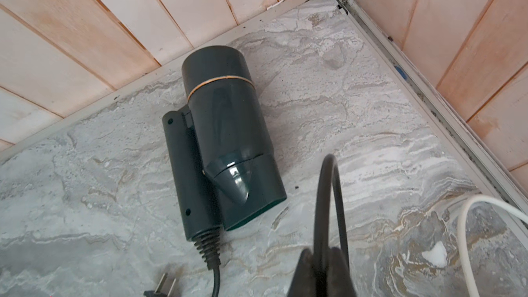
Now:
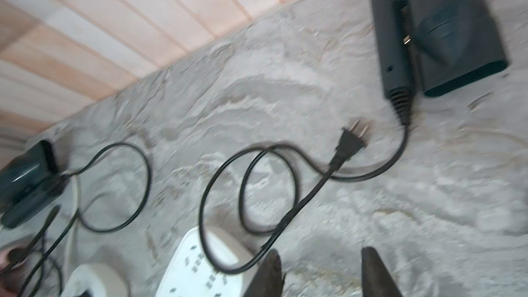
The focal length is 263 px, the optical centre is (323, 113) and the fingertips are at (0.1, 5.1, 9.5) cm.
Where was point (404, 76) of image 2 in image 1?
[206, 215]
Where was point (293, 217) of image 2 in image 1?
out of view
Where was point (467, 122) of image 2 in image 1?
[273, 242]
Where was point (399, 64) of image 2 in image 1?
[198, 203]
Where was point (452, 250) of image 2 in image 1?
out of view
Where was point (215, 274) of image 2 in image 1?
out of view
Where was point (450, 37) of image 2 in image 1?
[236, 179]
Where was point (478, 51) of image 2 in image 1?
[260, 193]
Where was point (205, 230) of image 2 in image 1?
out of view
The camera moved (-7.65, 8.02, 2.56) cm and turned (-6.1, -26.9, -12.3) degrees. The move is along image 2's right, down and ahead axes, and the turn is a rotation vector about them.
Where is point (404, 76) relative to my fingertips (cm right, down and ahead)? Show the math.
Match in image 1: (206, 215)
Lens distortion: small, but non-square pixels can throw off triangulation
Depth ~ 24.5 cm
Right of the camera ~ 7.6 cm
Down from the camera ~ -3.2 cm
From the fingertips = (right, down, depth) - fingertips = (7.6, -3.2, 24.5) - (0.1, 5.1, 9.5) = (7.5, -8.3, 15.0) cm
Between the fingers? no
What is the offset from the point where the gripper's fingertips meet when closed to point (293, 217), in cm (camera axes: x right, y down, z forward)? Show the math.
Match in image 1: out of view, so can't triangulate
Depth ~ 27.4 cm
Right of the camera ~ -3.1 cm
Down from the camera ~ 10.1 cm
From the fingertips = (right, down, depth) - fingertips = (-3.1, 10.1, 27.4) - (0.1, 5.1, 9.5) = (-3.2, 5.0, 17.9) cm
Between the fingers? no
